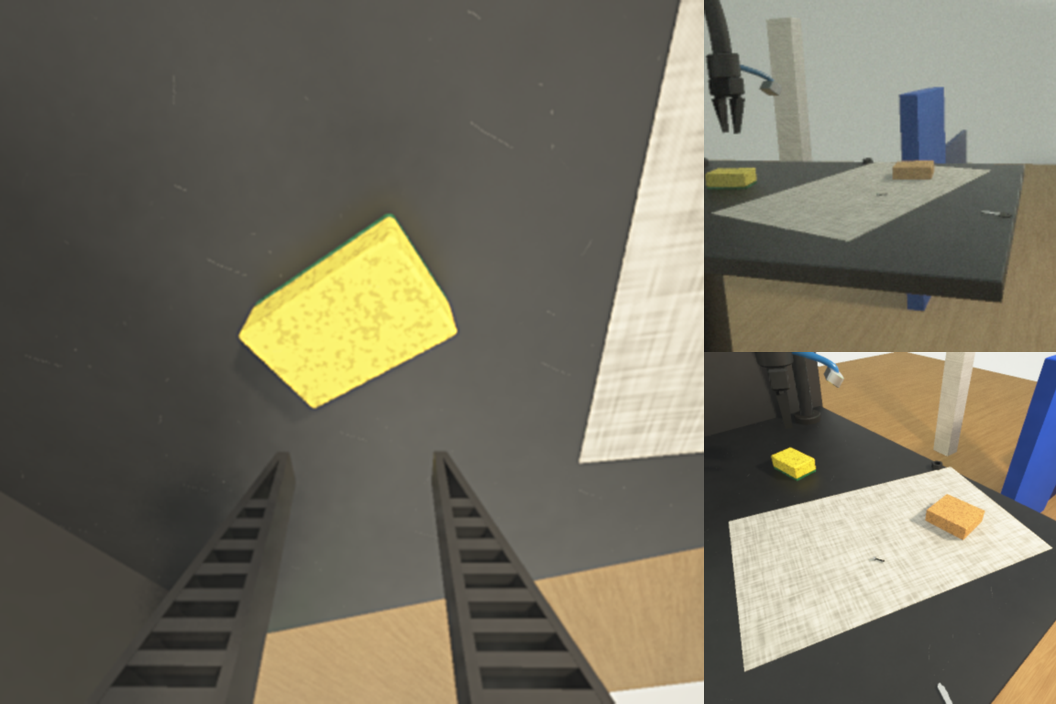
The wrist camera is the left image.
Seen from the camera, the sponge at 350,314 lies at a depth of 0.198 m.
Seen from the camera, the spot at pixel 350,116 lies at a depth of 0.180 m.
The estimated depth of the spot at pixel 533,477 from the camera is 0.321 m.
